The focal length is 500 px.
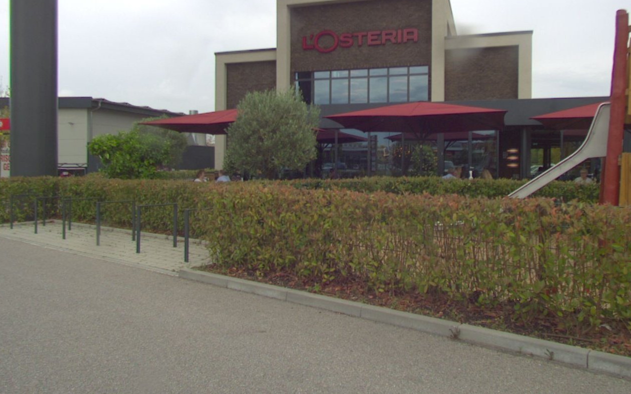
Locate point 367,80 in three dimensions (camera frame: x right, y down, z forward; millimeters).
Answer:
(2429, -5335, 23027)

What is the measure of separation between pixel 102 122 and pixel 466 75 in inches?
934

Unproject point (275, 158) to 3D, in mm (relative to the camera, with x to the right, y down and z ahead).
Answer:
(-731, -695, 9223)

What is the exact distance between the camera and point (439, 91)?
21385 millimetres

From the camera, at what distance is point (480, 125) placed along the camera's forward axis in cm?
1540

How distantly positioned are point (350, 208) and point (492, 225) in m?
1.57

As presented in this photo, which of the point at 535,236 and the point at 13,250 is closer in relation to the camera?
the point at 535,236

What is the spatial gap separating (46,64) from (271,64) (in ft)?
38.7

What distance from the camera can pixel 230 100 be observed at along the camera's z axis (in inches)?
992

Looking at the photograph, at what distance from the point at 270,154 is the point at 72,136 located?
1072 inches

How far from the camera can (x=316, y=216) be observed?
550 cm

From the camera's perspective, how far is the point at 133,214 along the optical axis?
992cm

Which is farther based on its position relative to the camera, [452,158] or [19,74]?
[452,158]

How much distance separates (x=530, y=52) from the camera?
66.7 feet

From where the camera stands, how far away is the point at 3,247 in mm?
9582

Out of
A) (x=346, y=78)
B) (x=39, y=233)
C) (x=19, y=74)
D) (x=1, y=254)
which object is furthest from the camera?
(x=346, y=78)

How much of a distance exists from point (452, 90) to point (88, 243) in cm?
1674

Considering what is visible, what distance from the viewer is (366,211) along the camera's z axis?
17.1 feet

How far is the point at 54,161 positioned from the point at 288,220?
454 inches

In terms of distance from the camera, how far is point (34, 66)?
14034 millimetres

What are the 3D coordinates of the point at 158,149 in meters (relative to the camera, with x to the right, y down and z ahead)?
(-4.22, -1.26, 13.49)

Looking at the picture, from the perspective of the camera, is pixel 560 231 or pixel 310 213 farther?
pixel 310 213

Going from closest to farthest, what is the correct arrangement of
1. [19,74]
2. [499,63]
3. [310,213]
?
1. [310,213]
2. [19,74]
3. [499,63]
